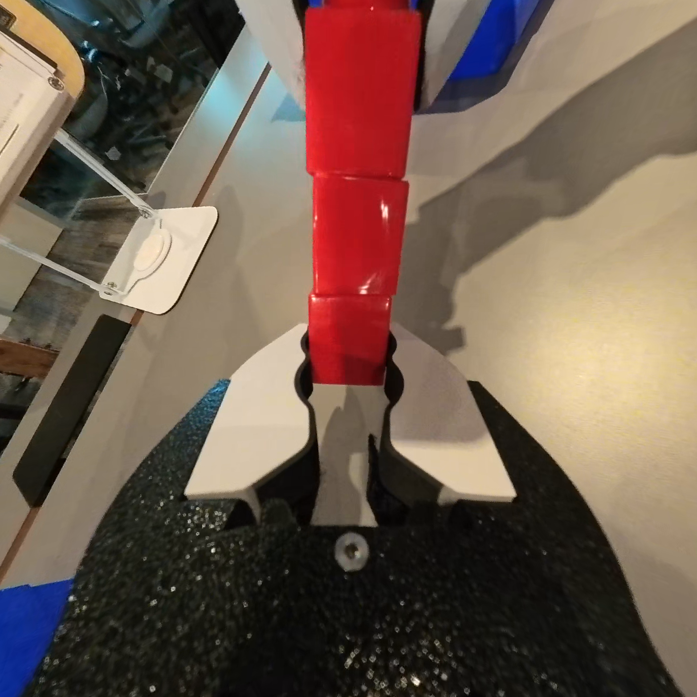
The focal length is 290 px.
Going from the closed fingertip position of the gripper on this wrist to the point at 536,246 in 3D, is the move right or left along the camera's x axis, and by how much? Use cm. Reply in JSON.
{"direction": "right", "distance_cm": 13.2}

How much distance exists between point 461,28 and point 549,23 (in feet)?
1.032

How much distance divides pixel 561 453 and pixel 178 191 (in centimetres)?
60.1

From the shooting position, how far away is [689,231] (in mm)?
171

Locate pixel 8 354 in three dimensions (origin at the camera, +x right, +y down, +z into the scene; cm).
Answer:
(-204.3, 3.4, 175.9)

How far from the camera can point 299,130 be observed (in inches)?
15.21

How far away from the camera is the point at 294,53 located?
0.086 meters

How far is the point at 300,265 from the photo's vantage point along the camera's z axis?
0.303 metres

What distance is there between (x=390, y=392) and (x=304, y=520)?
0.159 meters

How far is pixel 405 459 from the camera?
69 millimetres

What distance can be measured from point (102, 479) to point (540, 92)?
571mm

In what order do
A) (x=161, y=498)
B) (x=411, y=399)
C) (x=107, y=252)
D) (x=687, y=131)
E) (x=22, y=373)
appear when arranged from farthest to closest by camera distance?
(x=107, y=252) → (x=22, y=373) → (x=687, y=131) → (x=411, y=399) → (x=161, y=498)

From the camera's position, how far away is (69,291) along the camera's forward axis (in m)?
2.273

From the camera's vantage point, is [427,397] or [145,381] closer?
[427,397]

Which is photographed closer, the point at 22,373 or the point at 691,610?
the point at 691,610

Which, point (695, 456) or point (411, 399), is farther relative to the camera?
point (695, 456)

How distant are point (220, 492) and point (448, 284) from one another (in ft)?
0.686

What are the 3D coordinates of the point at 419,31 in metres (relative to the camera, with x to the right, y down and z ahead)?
(0.019, -0.085, 0.078)

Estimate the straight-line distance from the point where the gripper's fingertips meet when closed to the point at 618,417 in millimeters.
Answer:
153

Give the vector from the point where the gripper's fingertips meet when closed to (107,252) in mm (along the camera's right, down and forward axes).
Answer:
(-1826, -718, 2069)

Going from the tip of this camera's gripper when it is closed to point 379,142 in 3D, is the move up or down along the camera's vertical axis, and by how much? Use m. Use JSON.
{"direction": "up", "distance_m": 0.052}

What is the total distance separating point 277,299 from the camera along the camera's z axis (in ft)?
0.988

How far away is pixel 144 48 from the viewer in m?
2.399

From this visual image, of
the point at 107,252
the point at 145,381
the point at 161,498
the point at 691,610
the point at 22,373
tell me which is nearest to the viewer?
the point at 161,498

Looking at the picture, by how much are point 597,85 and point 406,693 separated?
14.23 inches

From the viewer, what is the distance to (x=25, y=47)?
0.306m

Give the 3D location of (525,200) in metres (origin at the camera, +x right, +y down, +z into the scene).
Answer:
(0.133, -0.112, 0.221)
